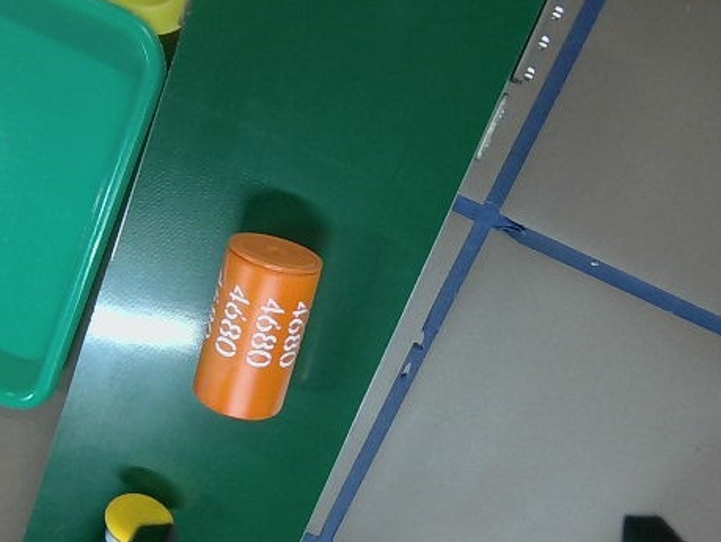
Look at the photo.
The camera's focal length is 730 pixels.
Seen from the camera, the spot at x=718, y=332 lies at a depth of 0.43 meters.
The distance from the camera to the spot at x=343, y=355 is 0.37 meters.
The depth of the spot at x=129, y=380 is 0.39 meters.
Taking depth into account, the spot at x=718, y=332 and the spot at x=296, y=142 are 0.27 meters apart.
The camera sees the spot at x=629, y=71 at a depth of 0.40 meters.
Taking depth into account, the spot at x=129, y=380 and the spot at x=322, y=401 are 0.10 meters apart.
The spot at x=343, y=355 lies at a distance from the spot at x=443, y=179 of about 0.10 meters.
